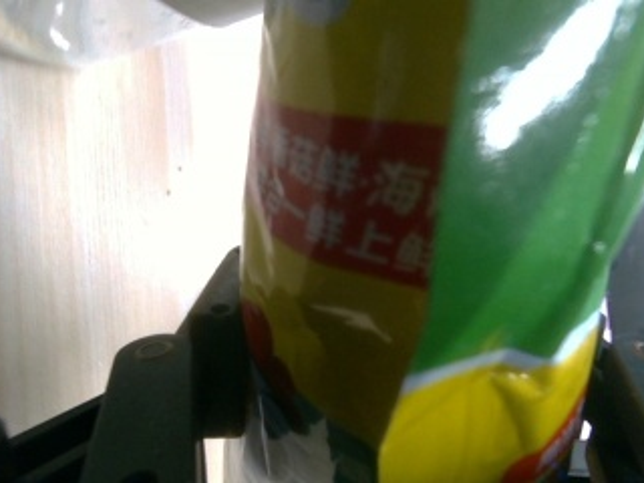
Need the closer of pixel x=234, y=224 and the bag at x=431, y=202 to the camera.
the bag at x=431, y=202
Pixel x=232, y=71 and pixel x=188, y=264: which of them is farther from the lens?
pixel x=232, y=71
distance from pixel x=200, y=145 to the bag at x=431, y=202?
22.5 cm
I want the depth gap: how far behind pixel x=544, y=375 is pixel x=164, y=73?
16.8 cm
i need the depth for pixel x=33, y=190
15.7 cm
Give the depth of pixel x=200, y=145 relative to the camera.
25.2 cm
